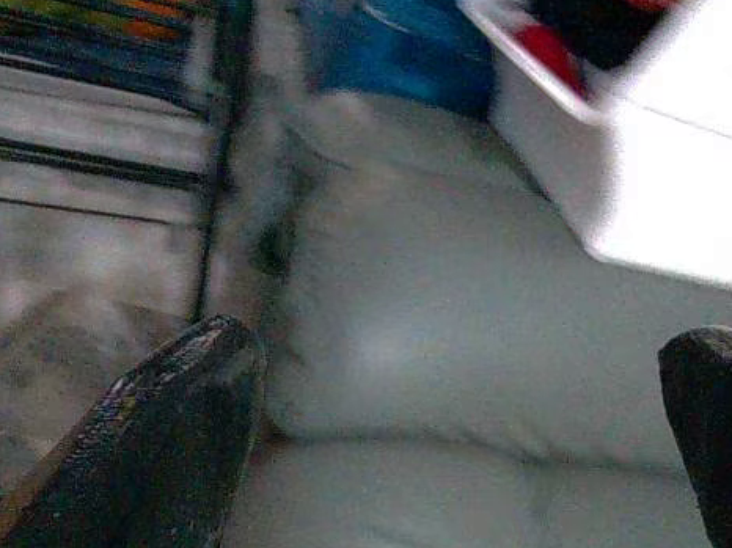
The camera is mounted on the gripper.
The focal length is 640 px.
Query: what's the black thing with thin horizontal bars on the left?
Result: A metal rack or frame
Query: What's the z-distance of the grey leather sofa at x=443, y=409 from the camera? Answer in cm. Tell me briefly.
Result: From the lens, the grey leather sofa at x=443, y=409 is about 50.9 cm away.
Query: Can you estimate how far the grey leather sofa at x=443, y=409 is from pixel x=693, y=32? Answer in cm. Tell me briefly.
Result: The grey leather sofa at x=443, y=409 lies at a distance from pixel x=693, y=32 of about 33.1 cm.
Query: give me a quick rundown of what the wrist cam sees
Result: The view is blurry and looks down at a grey padded seat, with two dark gripper fingers at the lower edges. A white open container with red and dark items in it is at the upper right, and something shiny and blue is at the top. On the left there's a black metal rack or frame with thin bars.
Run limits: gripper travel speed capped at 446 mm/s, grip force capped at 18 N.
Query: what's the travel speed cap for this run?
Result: 446 mm/s
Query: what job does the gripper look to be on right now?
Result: Unclear, maybe moving over a sofa
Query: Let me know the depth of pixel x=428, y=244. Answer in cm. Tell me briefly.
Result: The camera is separated from pixel x=428, y=244 by 53.2 cm.
